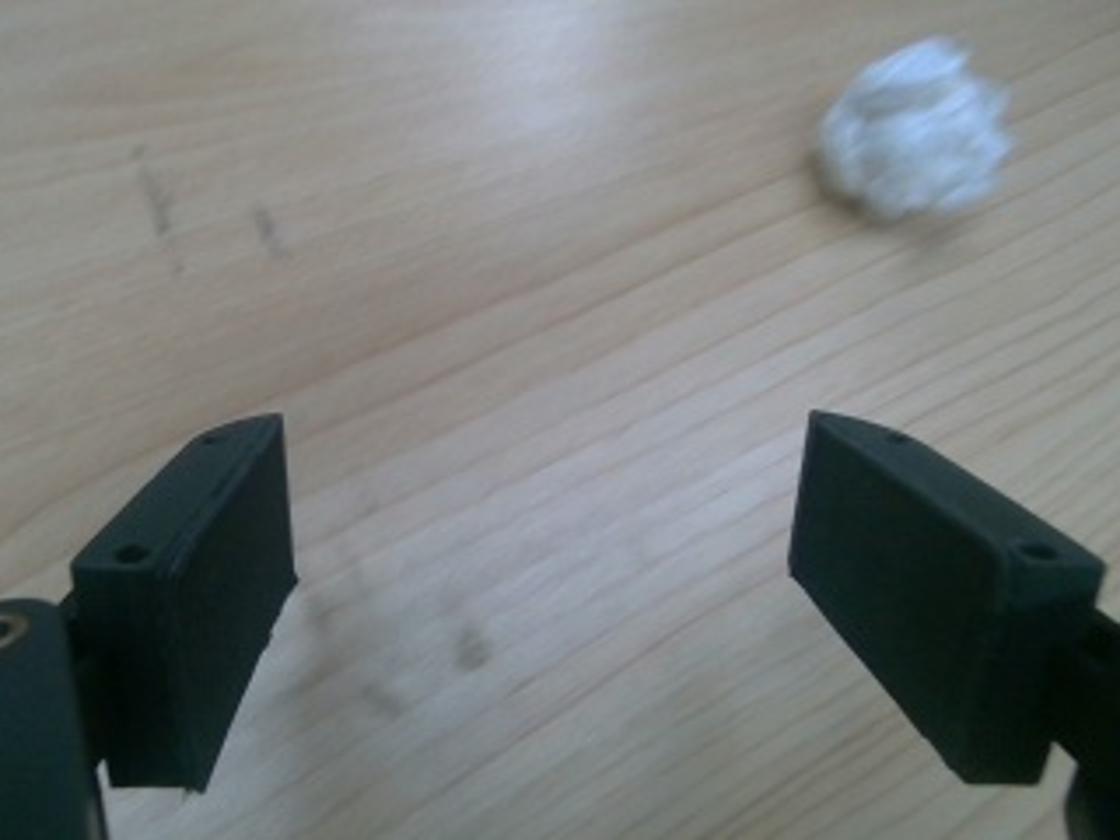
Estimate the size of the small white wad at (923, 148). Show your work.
Actual size ≈ 3.6 cm
Edge pixels: (862, 75), (968, 201)
Apparent size = √((968 − 862)² + (201 − 75)²) = 165 px
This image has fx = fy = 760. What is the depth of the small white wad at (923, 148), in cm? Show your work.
Depth = focal length × actual size / apparent size = 760 × 3.6 / 165 = 16.6 cm
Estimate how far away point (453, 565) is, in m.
0.136
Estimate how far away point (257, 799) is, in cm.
11.8
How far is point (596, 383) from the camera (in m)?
0.155
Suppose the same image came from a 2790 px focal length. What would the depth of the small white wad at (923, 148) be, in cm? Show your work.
Depth = focal length × actual size / apparent size = 2790 × 3.6 / 165 = 60.9 cm
